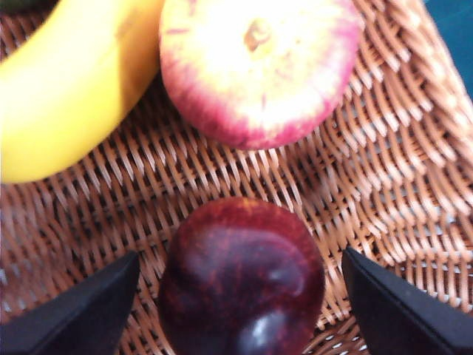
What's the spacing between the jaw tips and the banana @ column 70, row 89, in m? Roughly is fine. Around 0.08 meters
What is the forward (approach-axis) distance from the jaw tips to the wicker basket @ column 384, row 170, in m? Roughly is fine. Around 0.03 meters
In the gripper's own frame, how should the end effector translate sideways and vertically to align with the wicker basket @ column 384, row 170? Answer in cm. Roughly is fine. 6 centimeters to the right, 2 centimeters up
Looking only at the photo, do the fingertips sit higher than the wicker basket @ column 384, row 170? No
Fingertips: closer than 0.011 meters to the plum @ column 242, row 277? No
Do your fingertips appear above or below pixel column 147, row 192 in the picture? Below
